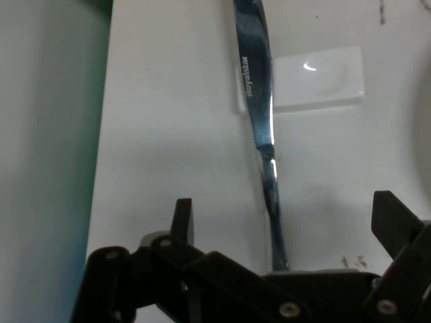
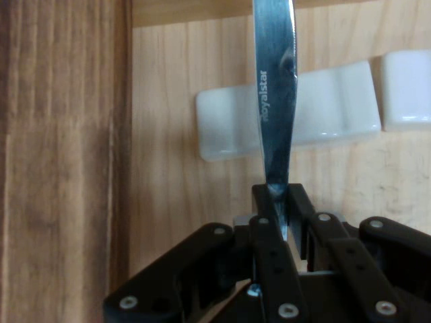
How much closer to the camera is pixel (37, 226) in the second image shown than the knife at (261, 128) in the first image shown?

8.6 cm.

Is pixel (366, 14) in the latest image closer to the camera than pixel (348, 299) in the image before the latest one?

No.

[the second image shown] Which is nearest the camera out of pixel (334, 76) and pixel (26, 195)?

Pixel (26, 195).

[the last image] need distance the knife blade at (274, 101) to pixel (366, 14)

11.1 cm.

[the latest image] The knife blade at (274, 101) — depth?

18.1 cm.

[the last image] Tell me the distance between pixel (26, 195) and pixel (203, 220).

11.4 cm.

